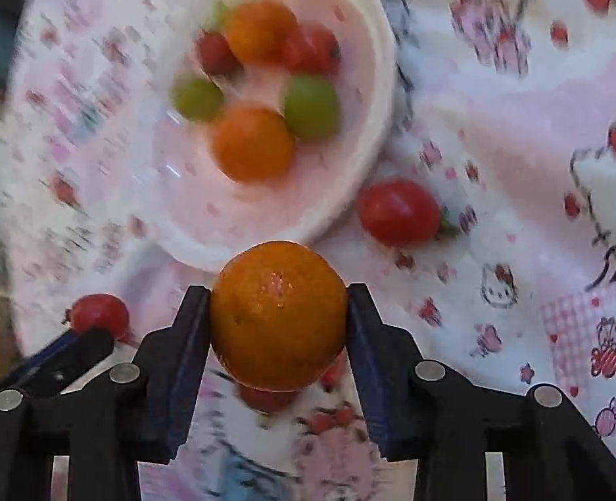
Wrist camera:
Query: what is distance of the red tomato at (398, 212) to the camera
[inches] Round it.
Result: 6 inches, roughly.
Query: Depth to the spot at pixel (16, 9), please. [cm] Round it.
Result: Roughly 44 centimetres from the viewpoint.
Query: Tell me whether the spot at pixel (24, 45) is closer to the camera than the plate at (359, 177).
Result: no
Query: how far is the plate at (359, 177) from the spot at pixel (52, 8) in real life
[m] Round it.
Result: 0.51 metres or so.
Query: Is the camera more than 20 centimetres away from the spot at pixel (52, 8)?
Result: yes
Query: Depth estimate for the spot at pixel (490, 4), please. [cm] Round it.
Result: Roughly 15 centimetres.
